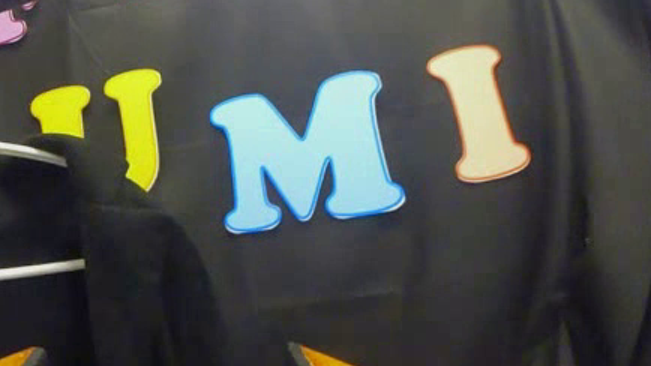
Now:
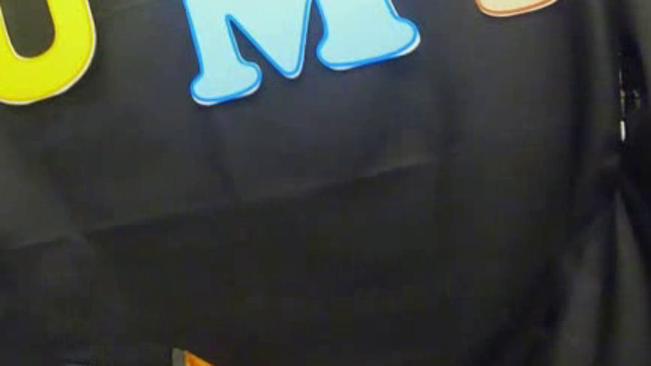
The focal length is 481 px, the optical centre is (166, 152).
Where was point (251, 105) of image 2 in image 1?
[269, 237]
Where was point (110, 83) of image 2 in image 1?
[165, 206]
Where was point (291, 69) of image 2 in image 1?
[304, 214]
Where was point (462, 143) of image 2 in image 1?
[427, 278]
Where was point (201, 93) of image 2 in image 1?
[233, 224]
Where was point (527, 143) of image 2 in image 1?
[481, 279]
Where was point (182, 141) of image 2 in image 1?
[213, 258]
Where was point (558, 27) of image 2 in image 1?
[524, 188]
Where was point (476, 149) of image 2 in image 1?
[438, 283]
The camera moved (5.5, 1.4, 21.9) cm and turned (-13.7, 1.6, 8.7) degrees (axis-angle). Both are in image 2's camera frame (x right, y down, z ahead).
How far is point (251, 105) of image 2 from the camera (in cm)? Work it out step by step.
In image 1: (269, 237)
Lens distortion: too large to triangulate
Estimated depth: about 67.5 cm
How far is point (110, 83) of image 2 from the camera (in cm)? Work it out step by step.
In image 1: (165, 206)
Lens distortion: too large to triangulate
Estimated depth: about 71.9 cm
